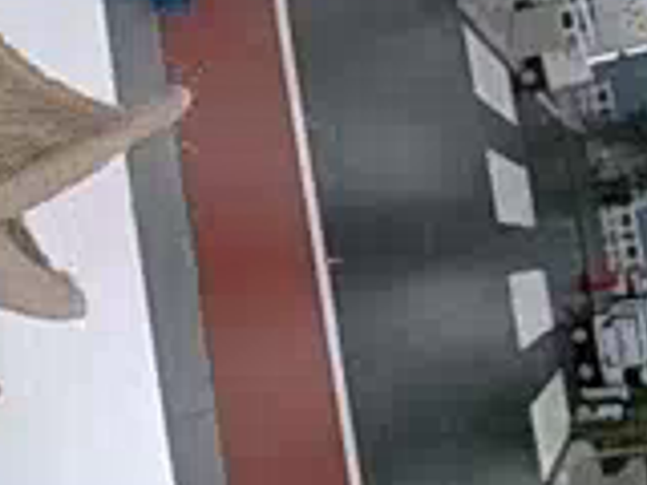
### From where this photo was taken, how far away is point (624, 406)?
30.0 ft

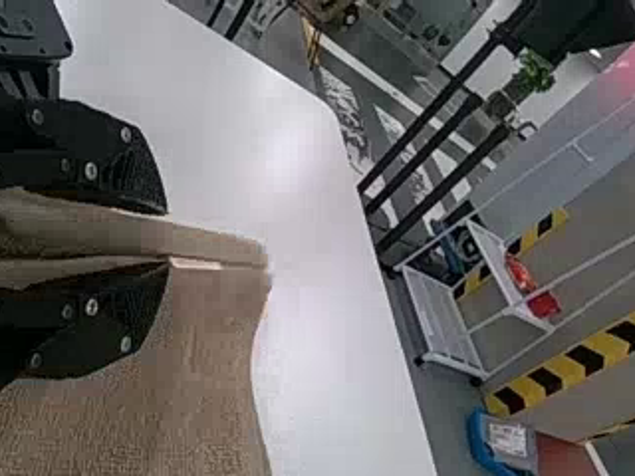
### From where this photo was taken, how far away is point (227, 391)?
0.9 ft

